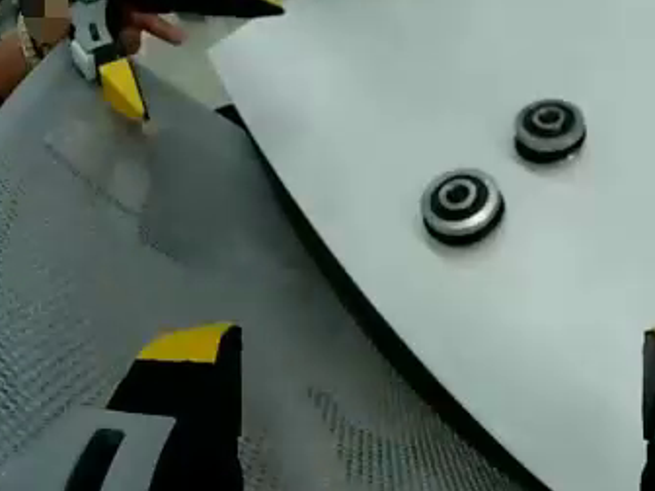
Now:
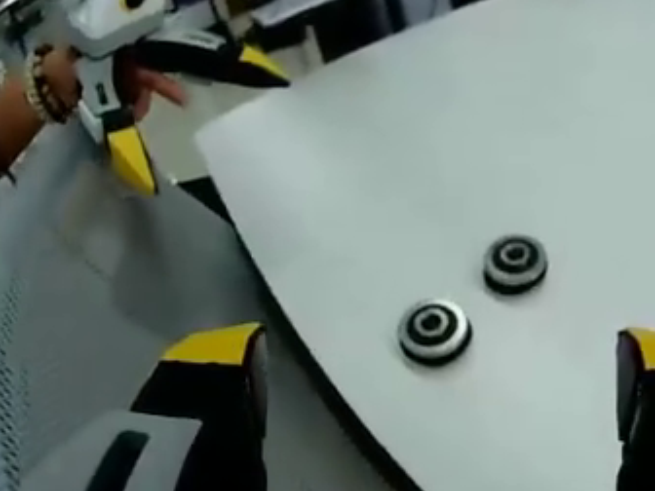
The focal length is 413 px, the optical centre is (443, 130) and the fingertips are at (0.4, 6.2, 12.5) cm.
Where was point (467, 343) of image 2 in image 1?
[497, 218]
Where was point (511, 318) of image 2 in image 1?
[545, 190]
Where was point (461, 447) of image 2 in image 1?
[494, 341]
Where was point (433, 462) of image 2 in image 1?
[463, 363]
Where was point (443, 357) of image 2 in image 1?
[470, 235]
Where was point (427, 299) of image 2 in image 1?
[454, 168]
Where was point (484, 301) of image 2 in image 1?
[515, 170]
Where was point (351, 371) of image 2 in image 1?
[371, 261]
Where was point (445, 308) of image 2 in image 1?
[473, 178]
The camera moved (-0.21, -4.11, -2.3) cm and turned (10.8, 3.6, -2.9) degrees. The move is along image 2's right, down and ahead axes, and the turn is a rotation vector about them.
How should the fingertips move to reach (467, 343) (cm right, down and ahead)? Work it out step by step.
Match in image 1: (497, 218)
Lens distortion: too large to triangulate
Estimated depth: about 22.5 cm
Right of the camera: about 1.4 cm
Down from the camera: about 12.9 cm
Offset = (right, down, depth) - fingertips = (1.4, 12.9, 22.5) - (0.4, 6.2, 12.5) = (1.0, 6.7, 10.0) cm
Would closing now pinch that exact spot? no
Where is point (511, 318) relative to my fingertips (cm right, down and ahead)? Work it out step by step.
Match in image 1: (545, 190)
Lens distortion: too large to triangulate
Estimated depth: about 24.1 cm
Right of the camera: about 4.3 cm
Down from the camera: about 12.0 cm
Offset = (right, down, depth) - fingertips = (4.3, 12.0, 24.1) - (0.4, 6.2, 12.5) = (3.9, 5.8, 11.6) cm
Would closing now pinch that exact spot? no
